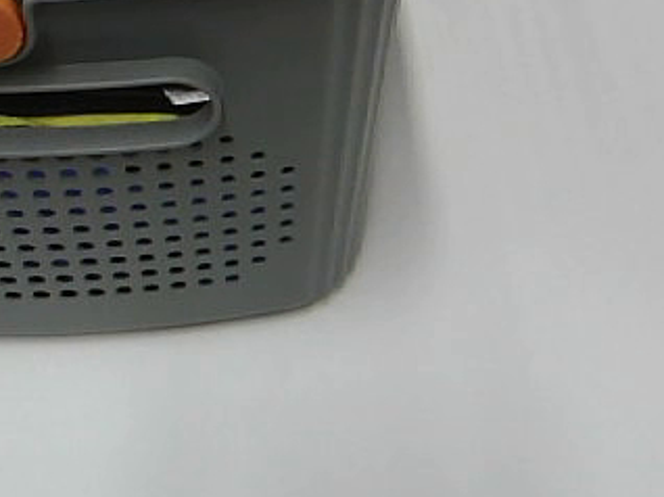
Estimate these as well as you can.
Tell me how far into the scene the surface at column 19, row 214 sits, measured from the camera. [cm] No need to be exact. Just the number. 32
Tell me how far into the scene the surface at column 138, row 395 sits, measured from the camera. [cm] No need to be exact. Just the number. 38
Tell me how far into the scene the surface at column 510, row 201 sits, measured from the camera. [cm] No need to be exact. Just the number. 43
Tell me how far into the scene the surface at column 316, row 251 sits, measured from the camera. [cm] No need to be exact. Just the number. 36
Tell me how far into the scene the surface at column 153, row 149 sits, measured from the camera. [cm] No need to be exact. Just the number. 29
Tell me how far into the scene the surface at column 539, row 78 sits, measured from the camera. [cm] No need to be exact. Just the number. 48
